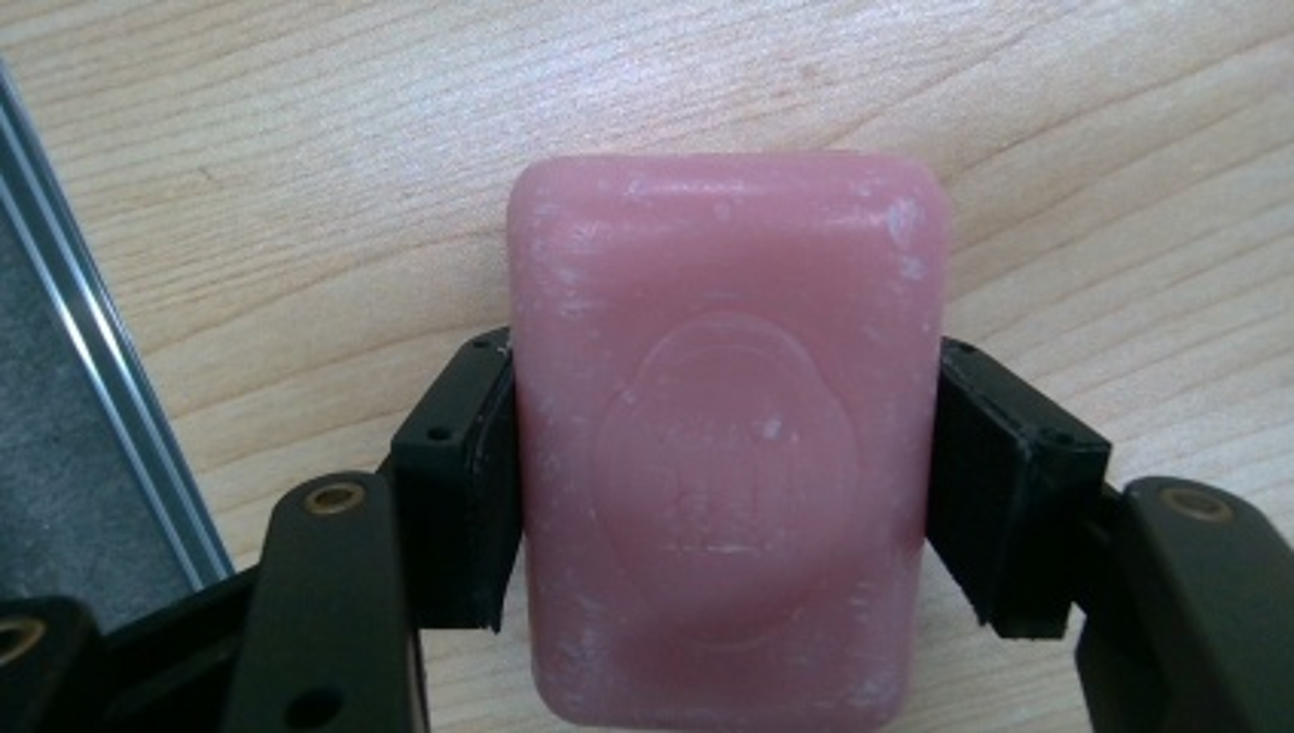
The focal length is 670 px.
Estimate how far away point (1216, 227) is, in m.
0.10
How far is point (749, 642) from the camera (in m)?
0.08
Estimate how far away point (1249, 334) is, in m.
0.10
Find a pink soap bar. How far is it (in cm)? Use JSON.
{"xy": [730, 276], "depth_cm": 7.1}
